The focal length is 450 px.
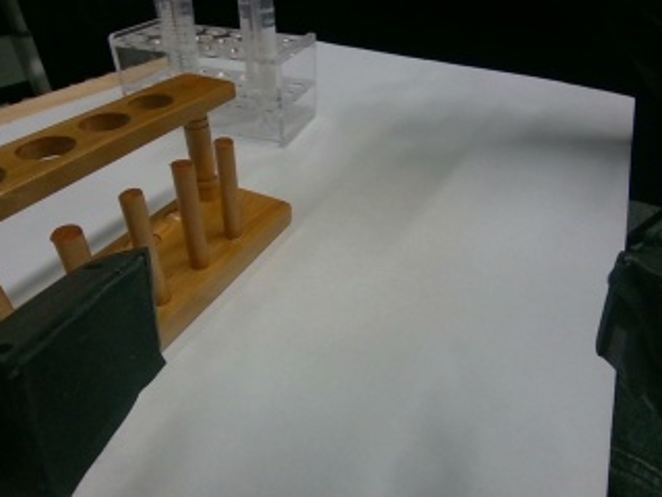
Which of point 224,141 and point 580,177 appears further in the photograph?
point 580,177

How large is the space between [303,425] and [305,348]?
3.9cm

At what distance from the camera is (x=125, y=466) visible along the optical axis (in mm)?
165

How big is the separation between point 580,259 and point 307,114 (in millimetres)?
262

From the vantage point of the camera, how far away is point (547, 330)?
0.220m

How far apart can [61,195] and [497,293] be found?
293 millimetres

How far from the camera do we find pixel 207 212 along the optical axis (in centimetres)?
27.2

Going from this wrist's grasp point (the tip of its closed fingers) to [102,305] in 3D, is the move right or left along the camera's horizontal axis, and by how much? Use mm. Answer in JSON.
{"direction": "left", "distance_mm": 47}

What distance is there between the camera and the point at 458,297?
0.786 ft

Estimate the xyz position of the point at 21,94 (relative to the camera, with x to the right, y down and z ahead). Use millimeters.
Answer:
(-1336, -667, 1926)

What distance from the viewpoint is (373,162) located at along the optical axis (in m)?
0.363

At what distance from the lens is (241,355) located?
0.681 feet

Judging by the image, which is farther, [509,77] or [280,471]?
[509,77]

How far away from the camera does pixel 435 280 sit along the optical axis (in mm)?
250

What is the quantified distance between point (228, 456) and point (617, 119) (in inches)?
18.61

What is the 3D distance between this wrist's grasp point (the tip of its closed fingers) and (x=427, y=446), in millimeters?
96

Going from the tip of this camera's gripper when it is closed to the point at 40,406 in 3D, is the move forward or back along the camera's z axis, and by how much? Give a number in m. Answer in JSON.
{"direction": "back", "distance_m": 0.055}

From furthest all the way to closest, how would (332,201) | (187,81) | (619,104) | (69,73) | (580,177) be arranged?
(69,73) → (619,104) → (580,177) → (332,201) → (187,81)

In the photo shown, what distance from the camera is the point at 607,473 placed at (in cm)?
16.4

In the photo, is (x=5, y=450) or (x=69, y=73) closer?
(x=5, y=450)

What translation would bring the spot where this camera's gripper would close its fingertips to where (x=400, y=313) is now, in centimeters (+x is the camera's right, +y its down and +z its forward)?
(2.4, 2.7, 11.7)

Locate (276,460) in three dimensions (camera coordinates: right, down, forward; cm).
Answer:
(-2.1, 8.0, 16.8)

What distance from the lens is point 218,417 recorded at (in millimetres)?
182

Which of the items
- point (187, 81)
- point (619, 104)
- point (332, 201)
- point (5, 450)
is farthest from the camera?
point (619, 104)

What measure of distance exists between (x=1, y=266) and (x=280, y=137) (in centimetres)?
21.5

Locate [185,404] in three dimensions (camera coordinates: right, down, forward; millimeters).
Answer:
(-61, 65, 186)

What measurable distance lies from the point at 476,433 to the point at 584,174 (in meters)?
0.258
